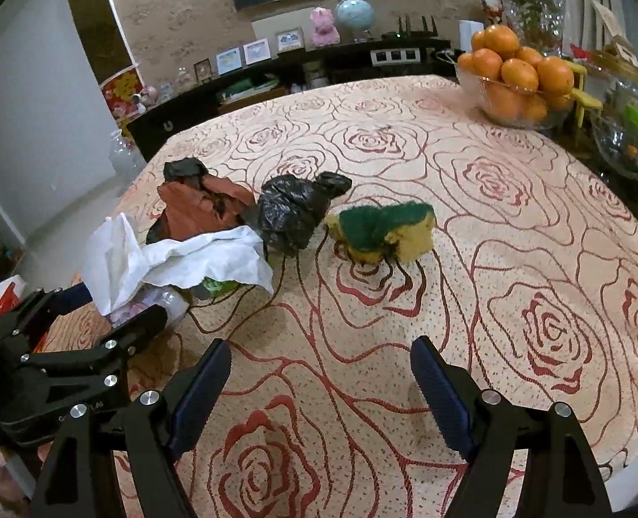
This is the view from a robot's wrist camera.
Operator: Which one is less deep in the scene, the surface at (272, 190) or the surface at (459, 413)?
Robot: The surface at (459, 413).
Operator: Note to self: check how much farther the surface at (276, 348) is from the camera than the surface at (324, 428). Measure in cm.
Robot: 3.5 cm.
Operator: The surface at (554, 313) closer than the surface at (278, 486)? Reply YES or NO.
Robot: NO.
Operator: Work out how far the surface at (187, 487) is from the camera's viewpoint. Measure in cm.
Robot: 9.6 cm.
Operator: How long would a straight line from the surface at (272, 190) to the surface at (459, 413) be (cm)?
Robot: 16.4 cm.
